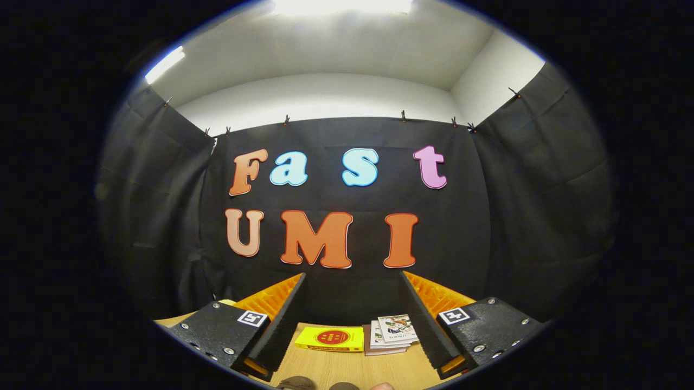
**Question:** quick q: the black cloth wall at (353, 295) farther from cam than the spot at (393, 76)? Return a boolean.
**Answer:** False

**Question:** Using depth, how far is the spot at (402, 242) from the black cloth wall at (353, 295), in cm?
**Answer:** 37.9 cm

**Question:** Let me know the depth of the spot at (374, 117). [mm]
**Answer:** 1072 mm

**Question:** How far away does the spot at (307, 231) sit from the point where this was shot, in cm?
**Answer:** 85.5 cm

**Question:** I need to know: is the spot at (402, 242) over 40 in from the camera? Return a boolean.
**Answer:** False

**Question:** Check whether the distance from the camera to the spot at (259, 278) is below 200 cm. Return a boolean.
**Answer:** True

